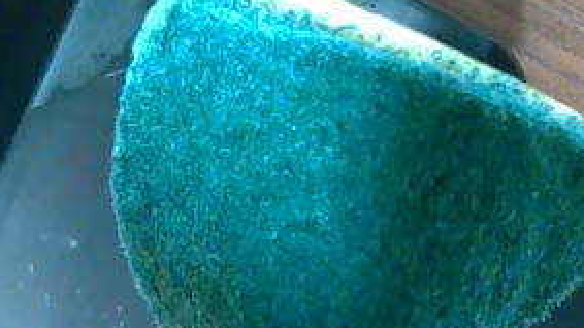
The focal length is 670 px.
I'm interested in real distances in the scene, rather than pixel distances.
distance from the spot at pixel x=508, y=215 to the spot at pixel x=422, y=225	9 mm
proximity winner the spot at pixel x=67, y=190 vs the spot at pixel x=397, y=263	the spot at pixel x=397, y=263
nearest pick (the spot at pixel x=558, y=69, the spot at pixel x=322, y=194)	the spot at pixel x=322, y=194
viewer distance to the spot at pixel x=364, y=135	69 mm
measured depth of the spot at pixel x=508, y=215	68 mm
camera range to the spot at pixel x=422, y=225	67 mm
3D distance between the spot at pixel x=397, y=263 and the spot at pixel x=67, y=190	240 mm
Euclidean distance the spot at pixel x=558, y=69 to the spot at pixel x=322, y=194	234 mm
